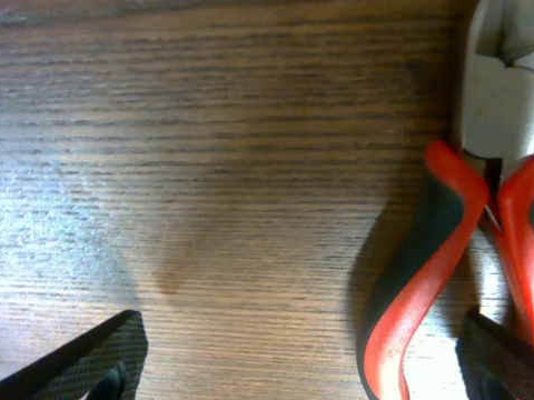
> The pliers is on the left or the right of the end effector?
Options: right | left
right
> From the hand camera, give the pliers's vertical offset from the gripper centerline.
Options: down by 7 centimeters | up by 7 centimeters
up by 7 centimeters
